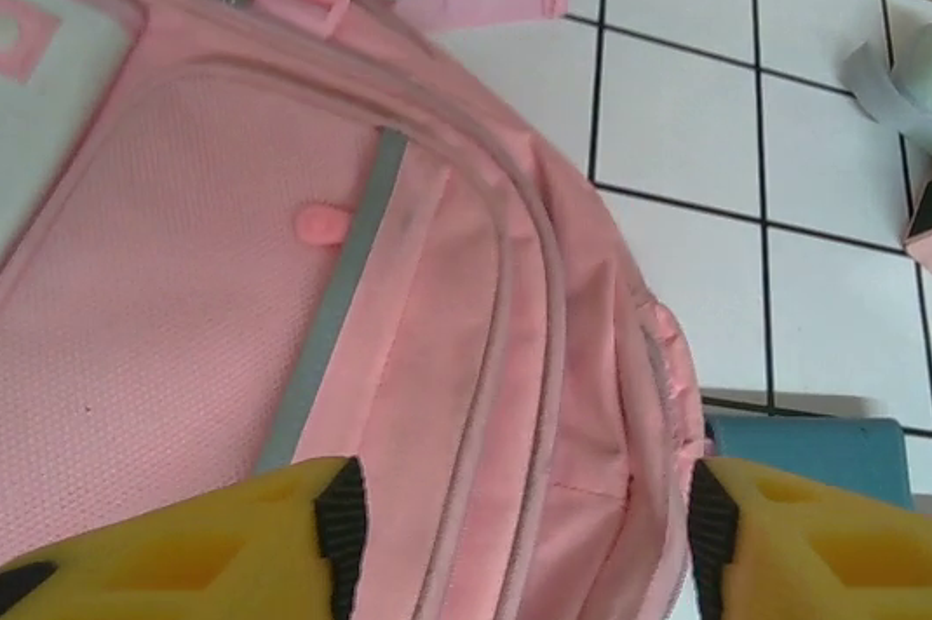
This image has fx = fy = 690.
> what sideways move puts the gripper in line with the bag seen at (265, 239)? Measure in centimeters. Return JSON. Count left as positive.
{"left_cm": 9}
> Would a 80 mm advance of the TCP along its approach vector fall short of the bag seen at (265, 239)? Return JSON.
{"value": true}
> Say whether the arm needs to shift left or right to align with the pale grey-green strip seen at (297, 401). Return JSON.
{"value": "left"}
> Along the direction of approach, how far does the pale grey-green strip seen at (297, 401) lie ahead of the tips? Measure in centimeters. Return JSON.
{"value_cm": 10}
